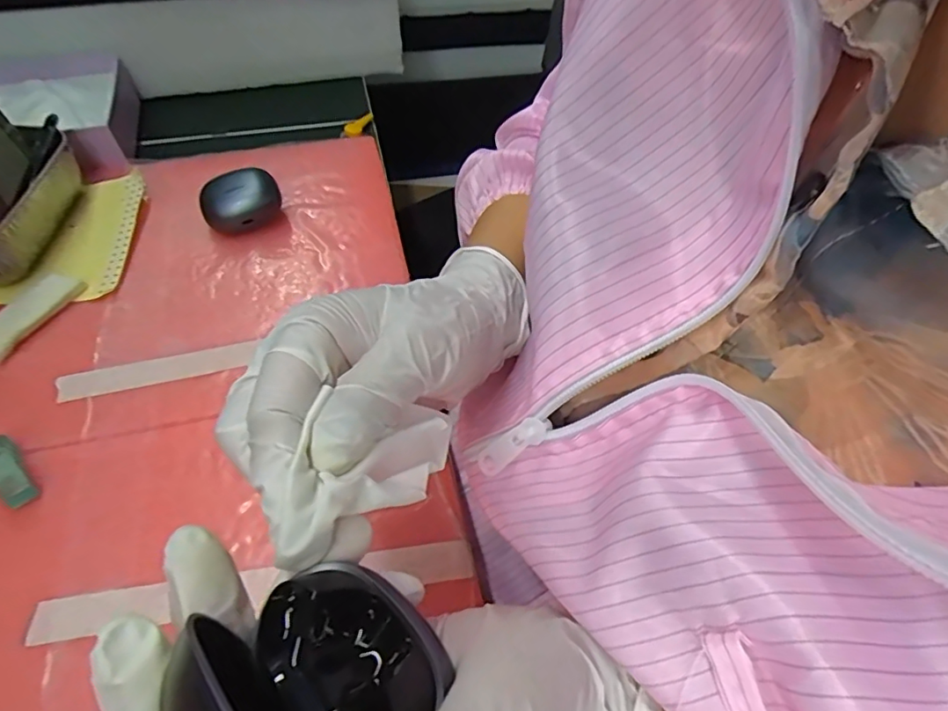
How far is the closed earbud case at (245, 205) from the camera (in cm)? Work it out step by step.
Edges: (199, 201), (281, 201)
Actual size ≈ 6.2 cm
Size in pixels = 281 − 199 = 82 px
Focal length ≈ 540 px
Distance from the camera = focal length × actual size ÷ size in pixels = 540 × 6.2 ÷ 82 = 40.8 cm
